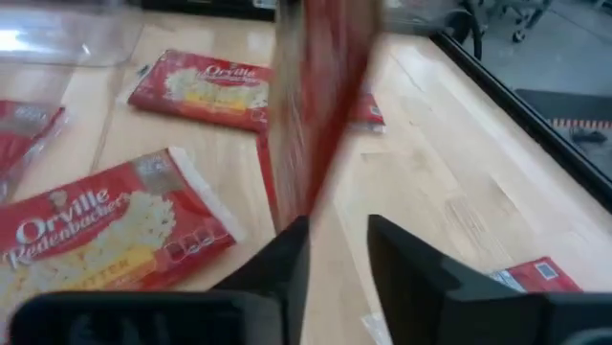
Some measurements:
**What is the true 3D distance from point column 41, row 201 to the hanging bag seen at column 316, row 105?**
Best guess: 198 mm.

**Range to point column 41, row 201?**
200 mm.

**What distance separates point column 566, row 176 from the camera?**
Approximately 349 mm.

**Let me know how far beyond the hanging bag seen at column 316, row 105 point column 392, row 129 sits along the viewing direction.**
Something like 225 mm.

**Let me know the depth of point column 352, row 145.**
The depth is 317 mm.

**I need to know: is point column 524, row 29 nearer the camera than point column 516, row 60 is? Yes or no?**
no

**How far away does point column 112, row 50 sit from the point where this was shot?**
Close to 351 mm.

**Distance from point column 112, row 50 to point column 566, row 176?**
About 539 mm apart.

